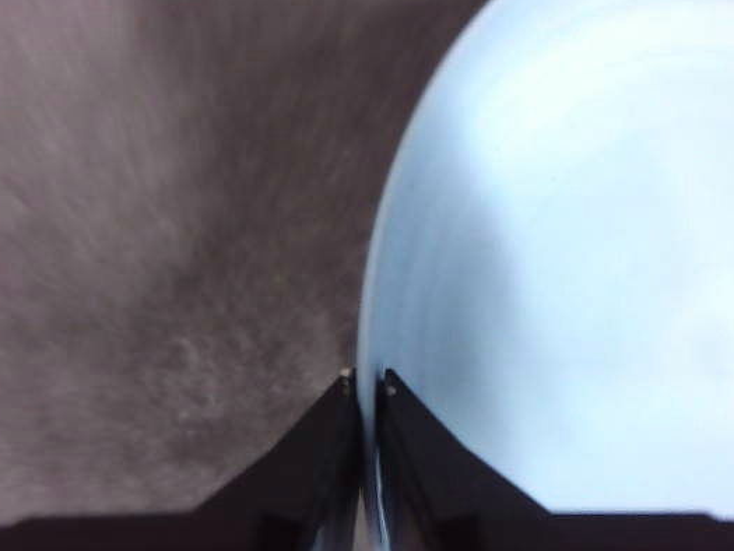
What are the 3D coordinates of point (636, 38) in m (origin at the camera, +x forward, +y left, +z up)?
(0.159, -0.068, 0.060)

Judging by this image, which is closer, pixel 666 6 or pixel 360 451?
pixel 360 451

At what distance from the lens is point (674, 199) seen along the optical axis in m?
0.165

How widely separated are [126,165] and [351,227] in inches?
2.54

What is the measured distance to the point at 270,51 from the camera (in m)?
0.177

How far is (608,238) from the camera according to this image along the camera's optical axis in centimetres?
16.3

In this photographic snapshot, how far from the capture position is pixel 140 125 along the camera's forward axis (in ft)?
0.577

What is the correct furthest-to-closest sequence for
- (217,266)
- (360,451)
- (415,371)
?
1. (217,266)
2. (415,371)
3. (360,451)

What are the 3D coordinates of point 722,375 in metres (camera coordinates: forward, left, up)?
(0.164, -0.091, -0.026)

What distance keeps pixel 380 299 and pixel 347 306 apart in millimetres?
26

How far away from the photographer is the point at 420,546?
83 millimetres

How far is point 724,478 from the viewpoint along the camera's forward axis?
6.35 inches

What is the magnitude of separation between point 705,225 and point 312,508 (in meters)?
0.133

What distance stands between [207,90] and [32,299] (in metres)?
0.074

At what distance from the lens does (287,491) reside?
8.5cm

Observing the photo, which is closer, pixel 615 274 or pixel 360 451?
pixel 360 451

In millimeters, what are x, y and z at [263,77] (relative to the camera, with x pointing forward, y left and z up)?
(176, 29, 55)

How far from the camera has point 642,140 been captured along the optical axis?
0.164 meters

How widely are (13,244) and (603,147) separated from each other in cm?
16.0

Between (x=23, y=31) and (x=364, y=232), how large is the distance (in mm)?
112

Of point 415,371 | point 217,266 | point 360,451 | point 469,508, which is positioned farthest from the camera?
point 217,266

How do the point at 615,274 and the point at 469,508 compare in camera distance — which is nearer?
the point at 469,508

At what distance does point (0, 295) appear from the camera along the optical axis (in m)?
0.174
